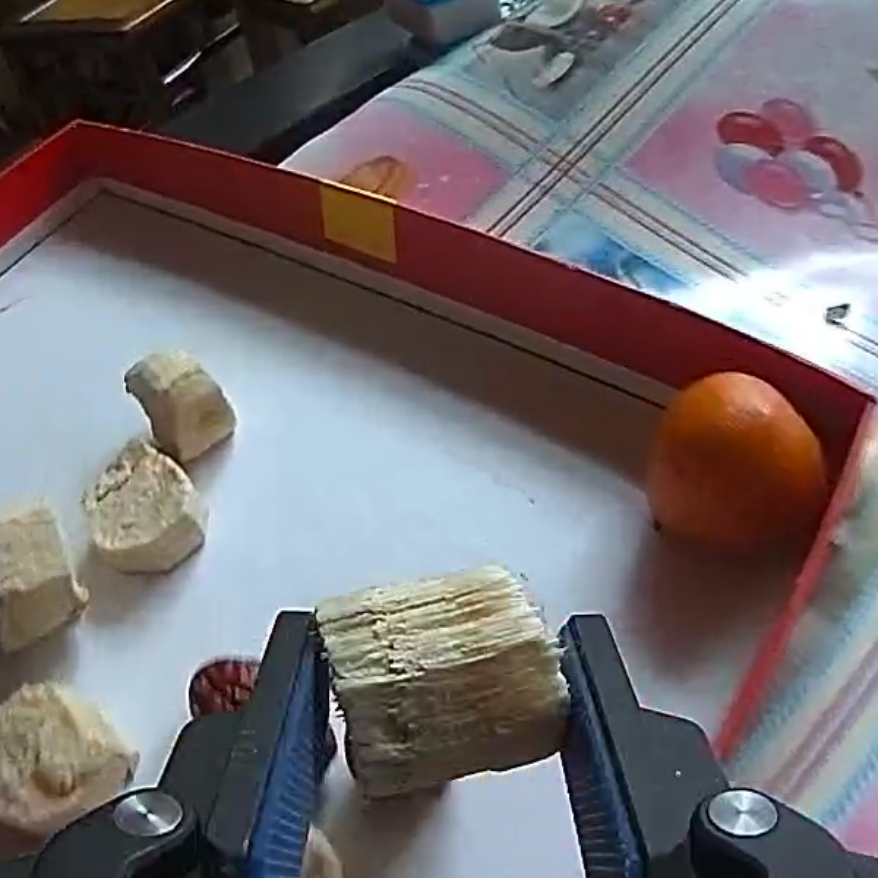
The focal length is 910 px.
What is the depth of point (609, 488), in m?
0.19
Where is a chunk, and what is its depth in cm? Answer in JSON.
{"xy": [445, 668], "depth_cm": 10.7}
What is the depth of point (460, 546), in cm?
18.6
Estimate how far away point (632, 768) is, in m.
0.09
